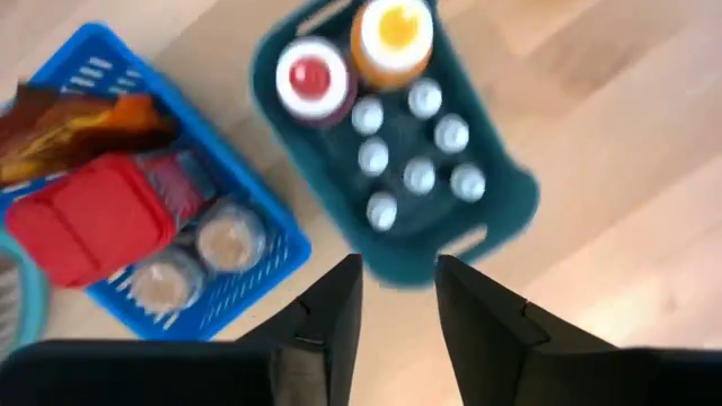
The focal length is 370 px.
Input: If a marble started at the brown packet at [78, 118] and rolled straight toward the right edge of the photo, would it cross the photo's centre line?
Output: yes
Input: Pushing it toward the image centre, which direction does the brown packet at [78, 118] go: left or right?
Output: right
